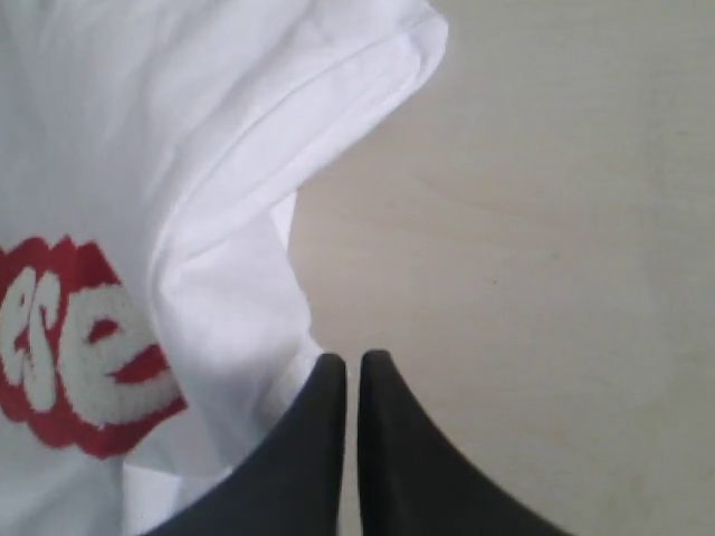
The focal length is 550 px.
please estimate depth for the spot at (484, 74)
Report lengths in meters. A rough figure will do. It's roughly 0.18 meters from the lens.
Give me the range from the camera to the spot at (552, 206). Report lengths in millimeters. About 172 millimeters from the camera.
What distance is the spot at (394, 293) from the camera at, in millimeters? The depth is 184 millimeters.
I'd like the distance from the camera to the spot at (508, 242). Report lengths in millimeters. That's 175 millimeters.
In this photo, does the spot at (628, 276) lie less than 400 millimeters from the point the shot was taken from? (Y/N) Y.
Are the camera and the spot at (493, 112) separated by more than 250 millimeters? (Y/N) N.
